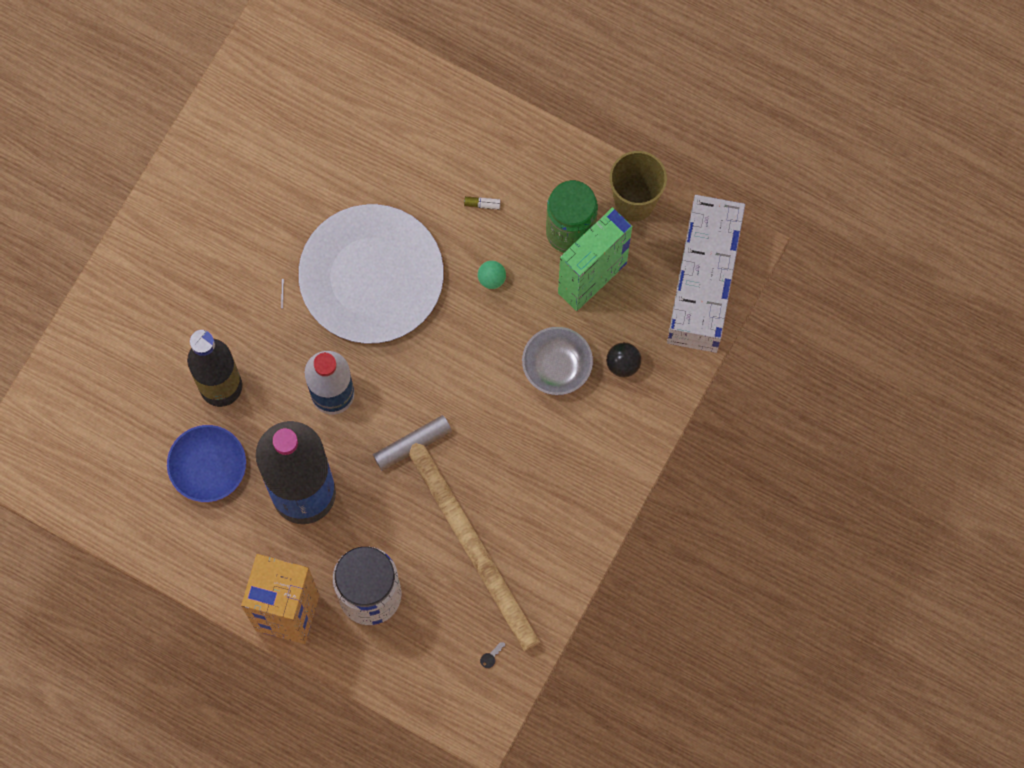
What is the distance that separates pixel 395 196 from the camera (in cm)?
368.4

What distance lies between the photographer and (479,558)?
138.93 inches

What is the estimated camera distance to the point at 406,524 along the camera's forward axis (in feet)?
11.701

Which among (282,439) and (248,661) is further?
(248,661)

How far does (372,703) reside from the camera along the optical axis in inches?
137.99

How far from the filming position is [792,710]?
4.182m

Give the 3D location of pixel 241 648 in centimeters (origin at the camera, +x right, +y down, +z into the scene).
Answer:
(-43.4, 42.4, 420.6)

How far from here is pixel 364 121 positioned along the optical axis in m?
3.712

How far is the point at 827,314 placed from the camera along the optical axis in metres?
4.348

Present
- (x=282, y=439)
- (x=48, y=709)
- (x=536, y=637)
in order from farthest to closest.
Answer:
(x=48, y=709) > (x=536, y=637) > (x=282, y=439)

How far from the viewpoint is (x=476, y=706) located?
3504 millimetres

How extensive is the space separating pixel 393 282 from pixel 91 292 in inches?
16.55

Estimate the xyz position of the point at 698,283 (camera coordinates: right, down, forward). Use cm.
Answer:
(25.4, -13.7, 357.4)

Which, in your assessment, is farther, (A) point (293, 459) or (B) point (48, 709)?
(B) point (48, 709)

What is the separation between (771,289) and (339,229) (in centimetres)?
97.2

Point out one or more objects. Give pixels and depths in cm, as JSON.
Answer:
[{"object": "bottle", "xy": [329, 382], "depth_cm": 348.0}, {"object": "hammer", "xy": [457, 520], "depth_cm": 354.2}]

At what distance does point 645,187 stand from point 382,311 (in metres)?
0.409

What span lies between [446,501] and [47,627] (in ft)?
3.165
